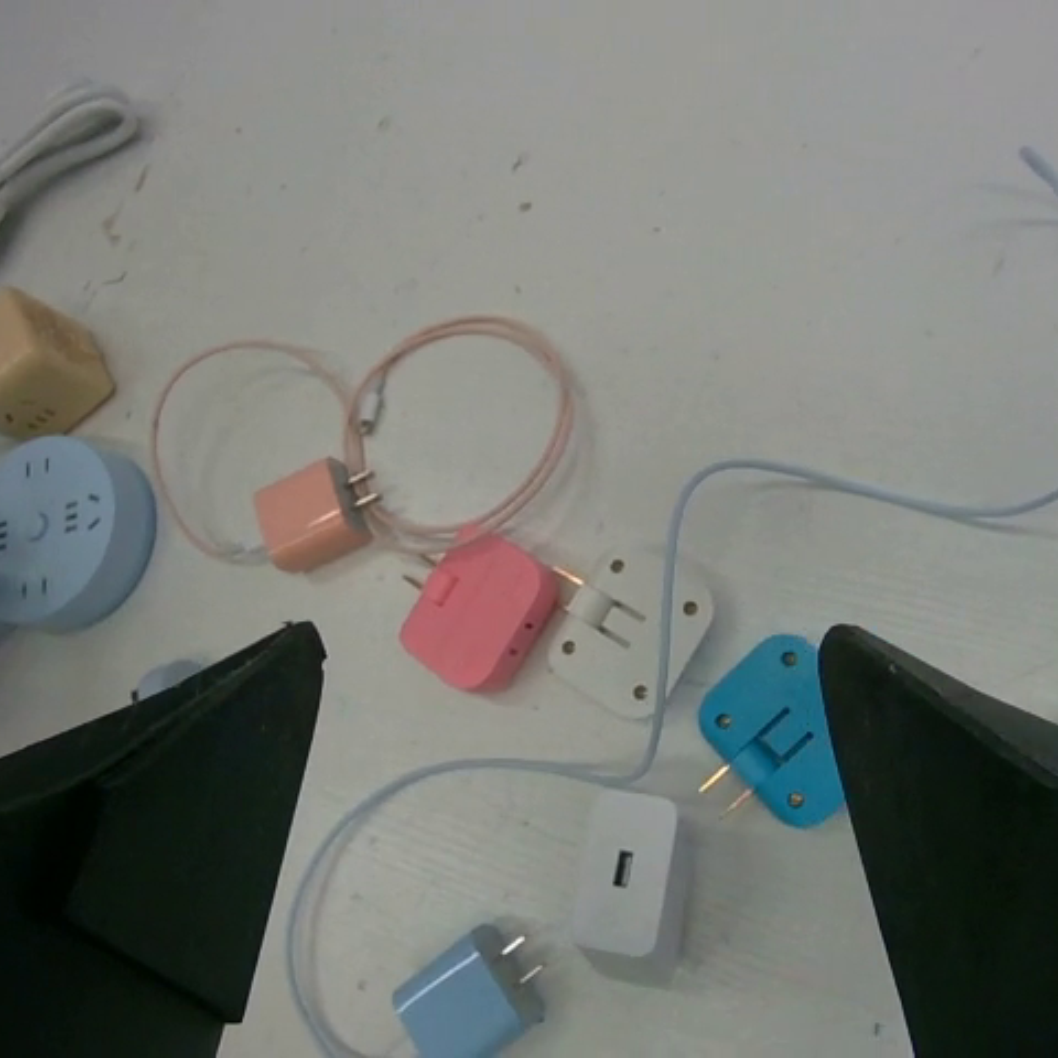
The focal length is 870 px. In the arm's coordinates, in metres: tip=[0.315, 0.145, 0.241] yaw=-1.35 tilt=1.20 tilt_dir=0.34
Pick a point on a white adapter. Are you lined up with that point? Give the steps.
White adapter: at (635, 865)
Where the gripper would land if lowered vertically: (718, 741)
Gap right in the picture ≈ -0.025 m
Gap up in the picture ≈ -0.045 m
Picture right, in the arm's axes = (cos(yaw), sin(yaw)) = (cos(-1.35), sin(-1.35)) = (0.219, -0.976)
Picture up, in the arm's axes = (-sin(yaw), cos(yaw)) = (0.976, 0.219)
Move = gap right × picture right + gap up × picture up = -0.025 × (0.219, -0.976) + (-0.045) × (0.976, 0.219) = (-0.049, 0.015) m
Goal = tip + move = (0.315, 0.145) + (-0.049, 0.015) = (0.266, 0.160) m
Length of the move = √((-0.049)² + 0.015²) = 0.051 m
Lined up (within 0.02 m)? 0.051 ≥ 0.02, so no
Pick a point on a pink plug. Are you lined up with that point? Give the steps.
Pink plug: at (474, 627)
Where the gripper would land if lowered vertically: (718, 741)
Gap right in the picture ≈ -0.101 m
Gap up in the picture ≈ 0.048 m
Picture right, in the arm's axes = (cos(yaw), sin(yaw)) = (cos(-1.35), sin(-1.35)) = (0.219, -0.976)
Picture up, in the arm's axes = (-sin(yaw), cos(yaw)) = (0.976, 0.219)
Move = gap right × picture right + gap up × picture up = -0.101 × (0.219, -0.976) + 0.048 × (0.976, 0.219) = (0.025, 0.109) m
Goal = tip + move = (0.315, 0.145) + (0.025, 0.109) = (0.340, 0.254) m
Length of the move = √(0.025² + 0.109²) = 0.112 m
Lined up (within 0.02 m)? 0.112 ≥ 0.02, so no
